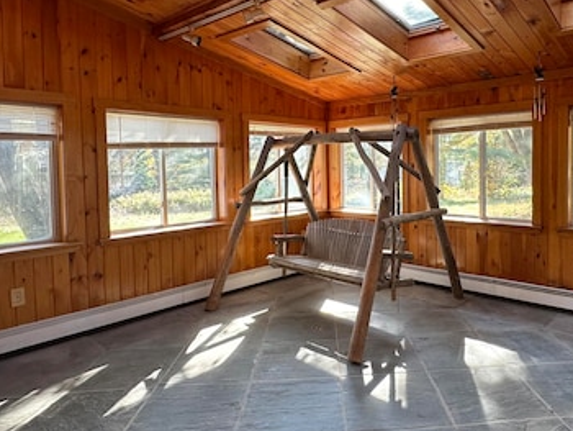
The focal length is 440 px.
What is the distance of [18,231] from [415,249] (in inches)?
147

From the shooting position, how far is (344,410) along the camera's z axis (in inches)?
101

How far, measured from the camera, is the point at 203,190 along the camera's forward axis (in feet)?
16.1

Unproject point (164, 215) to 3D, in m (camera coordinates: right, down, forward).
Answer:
(-1.15, -0.03, 4.64)

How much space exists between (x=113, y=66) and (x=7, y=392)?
2559 millimetres

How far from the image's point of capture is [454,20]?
3004mm

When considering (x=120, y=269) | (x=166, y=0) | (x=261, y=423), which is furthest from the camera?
(x=120, y=269)

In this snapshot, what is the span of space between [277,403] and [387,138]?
2185mm

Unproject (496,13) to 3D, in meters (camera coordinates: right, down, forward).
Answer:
(1.51, -1.45, 2.87)

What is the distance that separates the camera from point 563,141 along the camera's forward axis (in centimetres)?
360

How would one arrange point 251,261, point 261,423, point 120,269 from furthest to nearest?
point 251,261
point 120,269
point 261,423

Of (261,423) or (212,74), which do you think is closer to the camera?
(261,423)

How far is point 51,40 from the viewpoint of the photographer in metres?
3.75

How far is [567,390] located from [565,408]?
22cm

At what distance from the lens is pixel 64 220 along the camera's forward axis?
3.99 metres

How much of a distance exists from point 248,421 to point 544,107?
3.48 m

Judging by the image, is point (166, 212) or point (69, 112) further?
point (166, 212)

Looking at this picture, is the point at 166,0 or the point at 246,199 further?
the point at 246,199

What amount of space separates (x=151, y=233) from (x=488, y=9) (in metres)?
3.49

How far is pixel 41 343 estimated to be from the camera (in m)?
3.90

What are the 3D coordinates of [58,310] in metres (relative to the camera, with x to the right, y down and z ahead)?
(-1.78, 0.73, 4.00)

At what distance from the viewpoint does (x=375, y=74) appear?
4492 mm

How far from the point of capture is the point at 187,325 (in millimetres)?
4153
